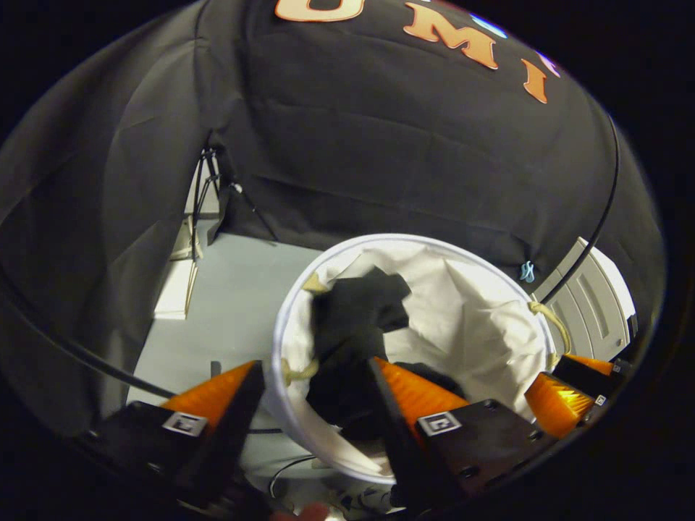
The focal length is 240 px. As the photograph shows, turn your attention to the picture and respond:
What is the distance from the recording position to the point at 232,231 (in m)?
0.845

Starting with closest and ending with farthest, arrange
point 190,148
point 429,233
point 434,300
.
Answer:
1. point 434,300
2. point 190,148
3. point 429,233

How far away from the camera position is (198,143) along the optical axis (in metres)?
0.499

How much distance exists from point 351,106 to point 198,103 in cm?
45.6

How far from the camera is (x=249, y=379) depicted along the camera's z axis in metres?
0.104

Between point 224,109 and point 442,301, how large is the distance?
0.832 meters

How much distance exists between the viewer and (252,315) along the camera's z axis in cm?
66.7

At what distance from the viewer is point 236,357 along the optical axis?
1.849 ft

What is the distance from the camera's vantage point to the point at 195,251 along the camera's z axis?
0.715 m

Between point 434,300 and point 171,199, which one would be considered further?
point 171,199

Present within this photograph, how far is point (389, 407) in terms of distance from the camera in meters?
0.083

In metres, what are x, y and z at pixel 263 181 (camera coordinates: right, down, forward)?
(-0.282, -0.310, 0.716)

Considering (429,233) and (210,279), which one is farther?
(429,233)

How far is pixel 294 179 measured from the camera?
707 millimetres

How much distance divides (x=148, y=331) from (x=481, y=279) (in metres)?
0.899

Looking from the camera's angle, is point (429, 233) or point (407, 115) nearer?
point (407, 115)

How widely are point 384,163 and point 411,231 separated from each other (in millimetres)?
315

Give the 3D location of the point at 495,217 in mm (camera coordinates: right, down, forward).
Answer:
(594, -191, 769)

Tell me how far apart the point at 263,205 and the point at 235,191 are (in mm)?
137

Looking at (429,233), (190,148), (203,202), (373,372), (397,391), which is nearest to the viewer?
(397,391)

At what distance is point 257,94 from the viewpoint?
0.485 m

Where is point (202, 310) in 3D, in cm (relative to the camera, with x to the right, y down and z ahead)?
(-46.1, 18.6, 62.2)

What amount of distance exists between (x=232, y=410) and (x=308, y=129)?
72.9 cm
